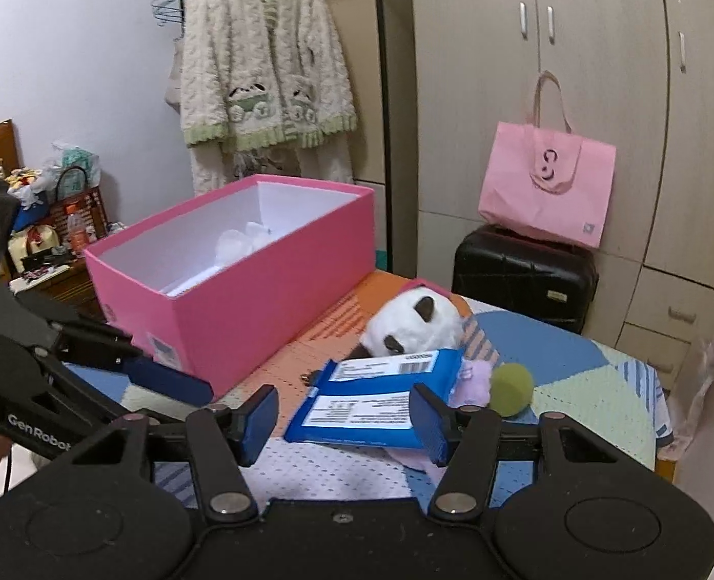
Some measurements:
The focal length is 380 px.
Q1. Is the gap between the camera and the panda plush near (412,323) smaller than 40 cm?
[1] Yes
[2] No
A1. [1]

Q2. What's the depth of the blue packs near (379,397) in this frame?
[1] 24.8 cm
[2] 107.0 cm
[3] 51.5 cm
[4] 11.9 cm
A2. [1]

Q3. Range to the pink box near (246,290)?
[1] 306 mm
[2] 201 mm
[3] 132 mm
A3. [1]

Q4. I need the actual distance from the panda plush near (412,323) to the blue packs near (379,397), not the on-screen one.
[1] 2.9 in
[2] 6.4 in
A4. [1]

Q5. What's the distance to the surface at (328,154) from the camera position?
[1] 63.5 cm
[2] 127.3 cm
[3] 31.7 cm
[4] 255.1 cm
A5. [2]

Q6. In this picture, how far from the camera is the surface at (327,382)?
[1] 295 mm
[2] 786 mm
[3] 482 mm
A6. [1]

